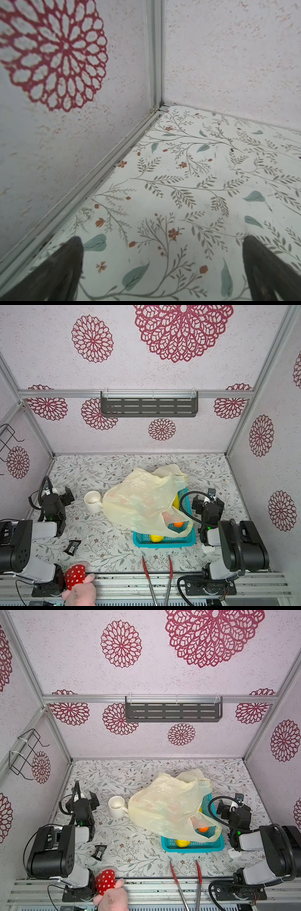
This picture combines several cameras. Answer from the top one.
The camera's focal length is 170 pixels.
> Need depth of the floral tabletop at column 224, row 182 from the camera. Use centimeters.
about 25.7 cm
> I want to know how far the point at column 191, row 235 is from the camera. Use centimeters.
about 20.6 cm
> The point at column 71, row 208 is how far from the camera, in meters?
about 0.269 m
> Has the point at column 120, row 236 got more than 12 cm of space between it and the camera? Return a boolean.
true
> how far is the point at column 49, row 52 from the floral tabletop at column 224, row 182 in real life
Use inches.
about 11.7 in
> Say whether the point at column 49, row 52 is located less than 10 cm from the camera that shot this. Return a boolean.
false
